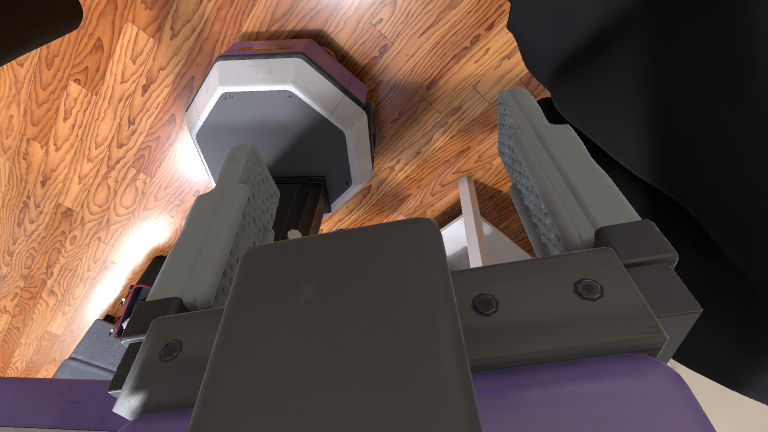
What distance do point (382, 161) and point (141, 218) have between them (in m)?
1.029

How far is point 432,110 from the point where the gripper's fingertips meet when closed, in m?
1.070

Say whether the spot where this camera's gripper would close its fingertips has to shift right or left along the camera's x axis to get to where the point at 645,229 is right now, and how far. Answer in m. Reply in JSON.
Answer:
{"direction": "right", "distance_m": 0.058}

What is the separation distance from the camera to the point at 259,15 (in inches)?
40.24

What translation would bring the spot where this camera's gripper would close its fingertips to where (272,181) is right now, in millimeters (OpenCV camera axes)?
(-46, 13, 8)

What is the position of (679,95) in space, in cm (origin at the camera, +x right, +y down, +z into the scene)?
(29.3, -12.0, 38.0)

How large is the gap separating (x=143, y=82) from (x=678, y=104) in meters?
1.325

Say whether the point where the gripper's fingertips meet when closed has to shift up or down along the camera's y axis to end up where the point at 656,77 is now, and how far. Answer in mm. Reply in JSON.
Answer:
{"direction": "up", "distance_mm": 119}

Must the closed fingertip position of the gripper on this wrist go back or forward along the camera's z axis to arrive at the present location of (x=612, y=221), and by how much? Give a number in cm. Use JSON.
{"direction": "back", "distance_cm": 6.9}

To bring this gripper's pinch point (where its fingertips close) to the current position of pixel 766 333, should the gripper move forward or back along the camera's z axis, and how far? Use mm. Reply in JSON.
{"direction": "forward", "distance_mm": 140}

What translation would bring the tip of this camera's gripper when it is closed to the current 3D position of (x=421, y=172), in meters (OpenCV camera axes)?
(0.132, -0.123, 1.172)

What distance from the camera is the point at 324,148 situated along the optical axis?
994mm

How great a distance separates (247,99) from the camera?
91.5 cm

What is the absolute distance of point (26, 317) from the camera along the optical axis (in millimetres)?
2119

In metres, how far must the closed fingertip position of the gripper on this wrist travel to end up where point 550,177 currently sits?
0.073

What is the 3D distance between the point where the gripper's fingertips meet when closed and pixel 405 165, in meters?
1.168

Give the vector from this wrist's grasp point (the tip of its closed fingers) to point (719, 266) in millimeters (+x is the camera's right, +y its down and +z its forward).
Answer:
(304, 74, 190)

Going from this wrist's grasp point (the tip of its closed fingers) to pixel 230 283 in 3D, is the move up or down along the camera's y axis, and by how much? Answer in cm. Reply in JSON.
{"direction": "down", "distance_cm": 4.9}

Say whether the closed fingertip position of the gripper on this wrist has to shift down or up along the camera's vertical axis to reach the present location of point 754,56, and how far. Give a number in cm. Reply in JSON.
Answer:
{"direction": "up", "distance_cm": 12.5}

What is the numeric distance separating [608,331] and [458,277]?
2.6 centimetres
